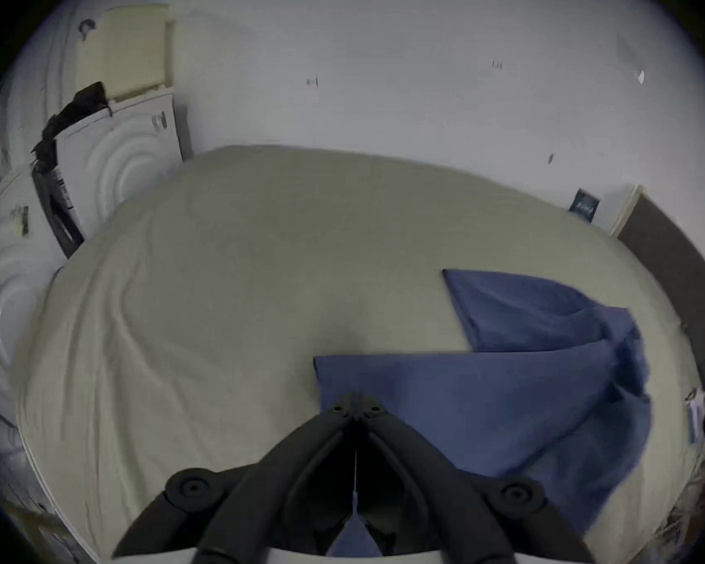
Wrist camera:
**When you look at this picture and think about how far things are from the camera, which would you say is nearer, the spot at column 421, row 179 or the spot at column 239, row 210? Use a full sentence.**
In the comparison between the spot at column 421, row 179 and the spot at column 239, row 210, the closer to the camera is the spot at column 239, row 210.

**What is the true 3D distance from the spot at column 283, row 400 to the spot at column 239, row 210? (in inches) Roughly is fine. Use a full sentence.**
Measured point to point, the spot at column 283, row 400 and the spot at column 239, row 210 are 13 inches apart.

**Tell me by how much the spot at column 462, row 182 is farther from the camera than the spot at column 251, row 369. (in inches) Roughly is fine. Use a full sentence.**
The offset in depth of the spot at column 462, row 182 relative to the spot at column 251, row 369 is 14 inches.

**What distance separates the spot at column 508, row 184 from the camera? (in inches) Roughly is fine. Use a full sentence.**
The estimated depth of the spot at column 508, row 184 from the camera is 23 inches.

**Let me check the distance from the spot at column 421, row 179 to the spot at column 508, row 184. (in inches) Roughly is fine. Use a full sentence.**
The real-world distance between the spot at column 421, row 179 and the spot at column 508, row 184 is approximately 13 inches.

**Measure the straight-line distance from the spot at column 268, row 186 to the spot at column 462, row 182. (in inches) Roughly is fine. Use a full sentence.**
The spot at column 268, row 186 and the spot at column 462, row 182 are 18 inches apart.

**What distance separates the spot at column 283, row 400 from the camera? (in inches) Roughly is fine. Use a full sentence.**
The distance between the lens and the spot at column 283, row 400 is 6 inches.

